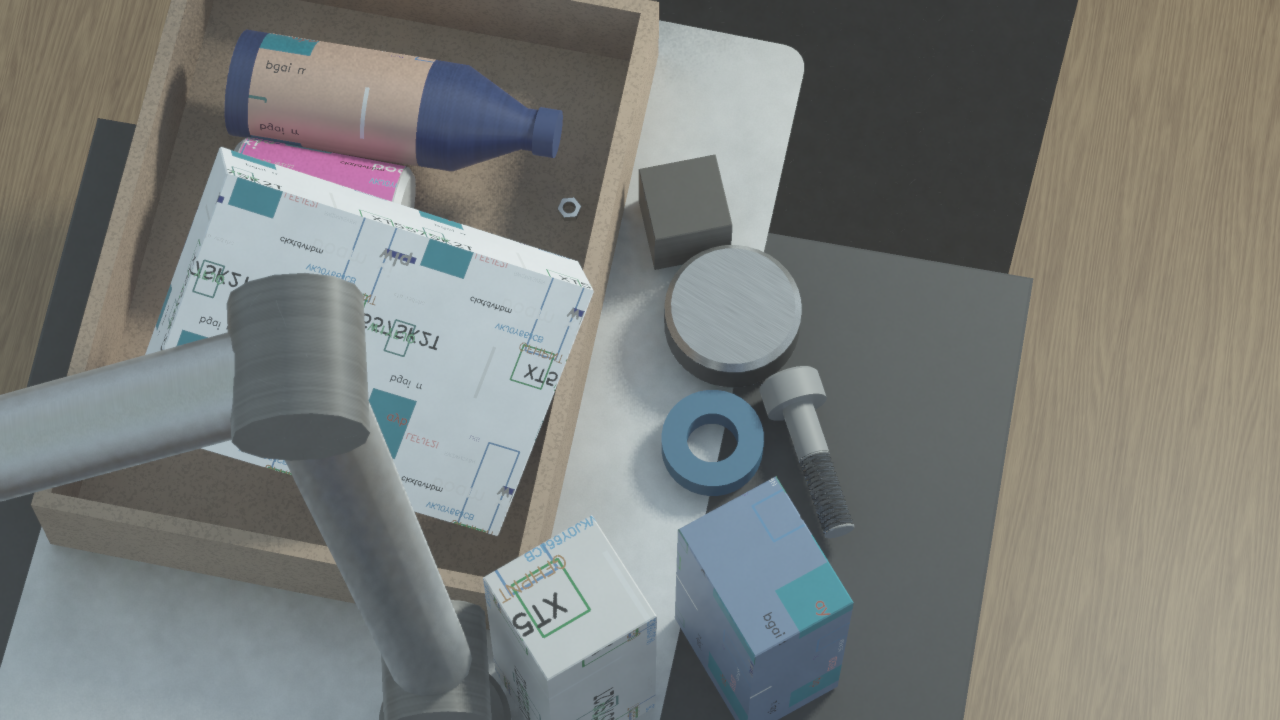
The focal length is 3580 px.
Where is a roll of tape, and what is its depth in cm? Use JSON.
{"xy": [712, 413], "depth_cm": 220.5}
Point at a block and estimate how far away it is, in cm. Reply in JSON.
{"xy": [683, 209], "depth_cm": 222.1}
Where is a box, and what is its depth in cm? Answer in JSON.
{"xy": [429, 322], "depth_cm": 207.5}
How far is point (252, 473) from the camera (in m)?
2.208
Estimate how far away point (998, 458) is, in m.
2.216
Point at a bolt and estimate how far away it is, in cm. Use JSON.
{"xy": [798, 411], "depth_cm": 219.6}
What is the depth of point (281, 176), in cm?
206.4
